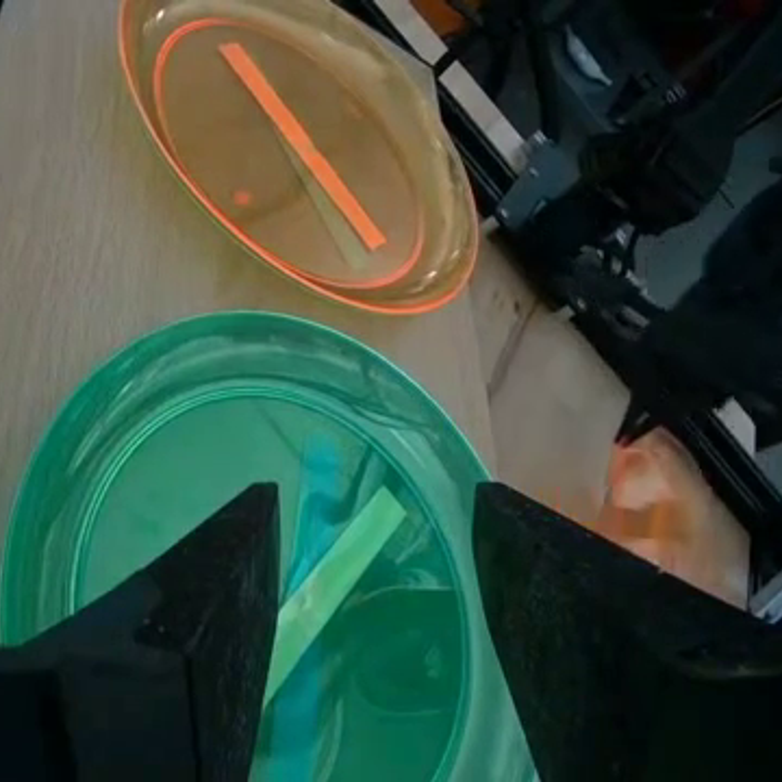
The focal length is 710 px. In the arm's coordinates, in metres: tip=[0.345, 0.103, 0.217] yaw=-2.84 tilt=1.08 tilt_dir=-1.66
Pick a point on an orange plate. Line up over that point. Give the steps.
Orange plate: at (285, 107)
Spot straight below the gripper: (173, 637)
Gap right in the image ≈ 0.013 m
Gap up in the image ≈ 0.201 m
Image right, in the arm's axes = (cos(yaw), sin(yaw)) = (cos(-2.84), sin(-2.84)) = (-0.955, -0.297)
Image up, in the arm's axes = (-sin(yaw), cos(yaw)) = (0.297, -0.955)
Move = gap right × image right + gap up × image up = 0.013 × (-0.955, -0.297) + 0.201 × (0.297, -0.955) = (0.047, -0.196) m
Goal = tip + move = (0.345, 0.103) + (0.047, -0.196) = (0.392, -0.093) m
Length of the move = √(0.047² + (-0.196)²) = 0.202 m
Already lined up (within 0.02 m)? 0.202 ≥ 0.02, so no
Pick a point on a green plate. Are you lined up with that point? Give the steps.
Green plate: at (246, 398)
Spot straight below the gripper: (173, 637)
Gap right in the image ≈ 0.010 m
Gap up in the image ≈ 0.066 m
Image right, in the arm's axes = (cos(yaw), sin(yaw)) = (cos(-2.84), sin(-2.84)) = (-0.955, -0.297)
Image up, in the arm's axes = (-sin(yaw), cos(yaw)) = (0.297, -0.955)
Move = gap right × image right + gap up × image up = 0.010 × (-0.955, -0.297) + 0.066 × (0.297, -0.955) = (0.010, -0.066) m
Goal = tip + move = (0.345, 0.103) + (0.010, -0.066) = (0.355, 0.037) m
Length of the move = √(0.010² + (-0.066)²) = 0.067 m
Lined up (within 0.02 m)? 0.067 ≥ 0.02, so no
